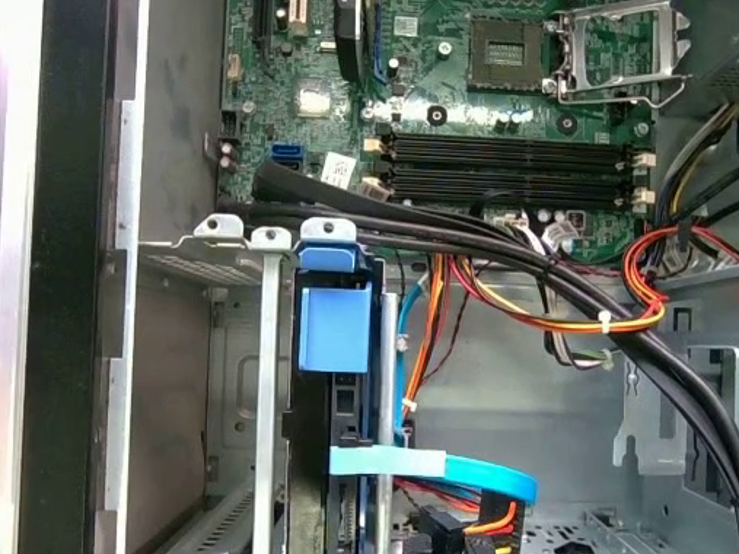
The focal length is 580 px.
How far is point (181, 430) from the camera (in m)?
0.280
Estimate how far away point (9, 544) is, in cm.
32.8
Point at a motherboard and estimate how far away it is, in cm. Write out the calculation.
Position in the image: (395, 88)
Endpoints: (222, 118), (650, 118)
Size in pixels = 650 - 222 = 428 px
Actual size ≈ 24.2 cm
Depth = focal length × actual size / size in pixels = 580 × 24.2 / 428 = 32.8 cm
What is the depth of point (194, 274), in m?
0.271
